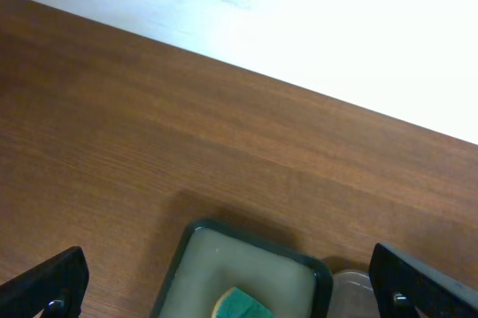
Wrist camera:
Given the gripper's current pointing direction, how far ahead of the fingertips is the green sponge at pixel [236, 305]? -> 5.9 inches
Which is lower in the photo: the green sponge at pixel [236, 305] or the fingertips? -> the green sponge at pixel [236, 305]
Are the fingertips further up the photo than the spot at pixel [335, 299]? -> yes
